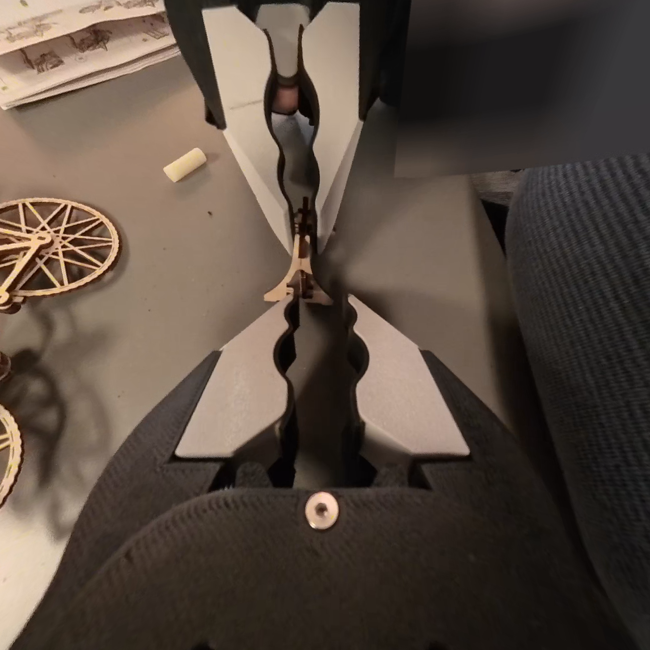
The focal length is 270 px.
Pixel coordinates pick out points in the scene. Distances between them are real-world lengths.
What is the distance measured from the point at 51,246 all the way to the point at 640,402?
26.6 cm

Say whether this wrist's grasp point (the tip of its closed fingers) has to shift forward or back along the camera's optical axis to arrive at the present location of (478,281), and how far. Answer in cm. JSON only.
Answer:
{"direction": "forward", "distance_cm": 2.5}

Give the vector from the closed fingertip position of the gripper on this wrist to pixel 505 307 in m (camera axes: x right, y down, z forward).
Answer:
(0.115, 0.004, 0.021)

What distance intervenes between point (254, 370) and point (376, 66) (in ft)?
0.458

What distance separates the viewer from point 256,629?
38mm

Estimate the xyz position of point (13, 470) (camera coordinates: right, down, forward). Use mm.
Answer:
(-116, 54, 102)

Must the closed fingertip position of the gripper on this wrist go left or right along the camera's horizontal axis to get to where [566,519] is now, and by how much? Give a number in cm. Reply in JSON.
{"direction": "right", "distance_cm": 12.0}

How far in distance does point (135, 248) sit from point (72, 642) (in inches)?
6.72

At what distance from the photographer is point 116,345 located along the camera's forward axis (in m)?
0.142

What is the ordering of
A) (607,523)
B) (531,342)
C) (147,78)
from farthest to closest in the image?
1. (147,78)
2. (531,342)
3. (607,523)

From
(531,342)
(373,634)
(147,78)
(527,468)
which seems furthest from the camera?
(147,78)

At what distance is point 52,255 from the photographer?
14.2cm

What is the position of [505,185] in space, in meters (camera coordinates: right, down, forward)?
(0.142, -0.111, 0.215)

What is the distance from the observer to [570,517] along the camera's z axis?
136 mm

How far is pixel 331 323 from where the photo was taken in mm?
158

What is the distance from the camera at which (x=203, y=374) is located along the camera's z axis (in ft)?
0.278

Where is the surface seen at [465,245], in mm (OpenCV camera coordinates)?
(96, -54, 186)

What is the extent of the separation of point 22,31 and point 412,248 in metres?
0.300

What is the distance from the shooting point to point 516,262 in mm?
157

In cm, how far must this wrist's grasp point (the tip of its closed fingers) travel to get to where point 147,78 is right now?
22.7

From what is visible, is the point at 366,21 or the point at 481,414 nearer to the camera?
the point at 481,414

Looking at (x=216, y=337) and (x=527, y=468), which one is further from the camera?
(x=216, y=337)

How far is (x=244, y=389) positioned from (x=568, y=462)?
142mm

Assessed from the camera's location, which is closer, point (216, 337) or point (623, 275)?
point (623, 275)

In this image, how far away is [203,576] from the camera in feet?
0.139

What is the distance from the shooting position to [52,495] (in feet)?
0.387

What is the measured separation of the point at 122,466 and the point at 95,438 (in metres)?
0.093
